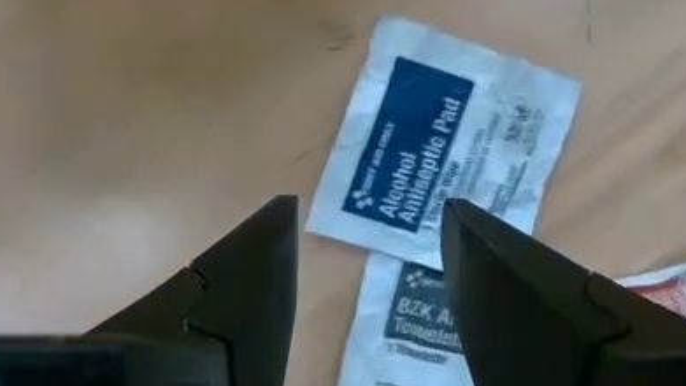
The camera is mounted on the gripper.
Question: Measure the sideways offset of the alcohol pad packet at pixel (444, 148) from the jaws. I need it in cm. A rough figure will do. Return JSON. Positive means left.
Answer: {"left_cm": -2}

Question: Forward gap along the tool axis between gripper tips and the alcohol pad packet at pixel (444, 148) in cm? A rough figure will do. Return JSON.
Answer: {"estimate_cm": 3}

